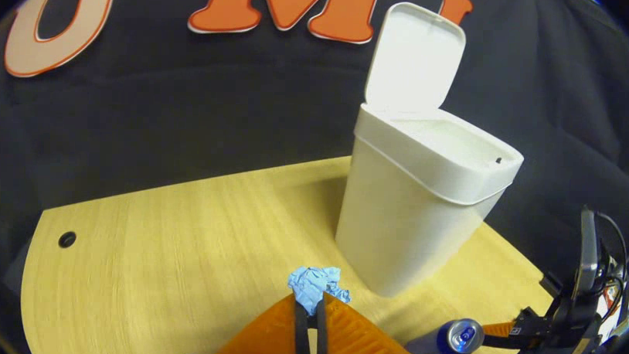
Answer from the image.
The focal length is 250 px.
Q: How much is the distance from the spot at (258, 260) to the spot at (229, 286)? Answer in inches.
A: 3.1in.
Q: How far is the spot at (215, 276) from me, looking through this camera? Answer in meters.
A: 0.358m.
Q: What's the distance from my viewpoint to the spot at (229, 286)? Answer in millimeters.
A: 347mm.
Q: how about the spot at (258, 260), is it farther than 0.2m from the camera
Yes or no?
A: Yes.
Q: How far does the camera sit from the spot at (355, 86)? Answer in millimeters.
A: 494mm.
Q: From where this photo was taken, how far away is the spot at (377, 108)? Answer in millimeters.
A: 337mm.
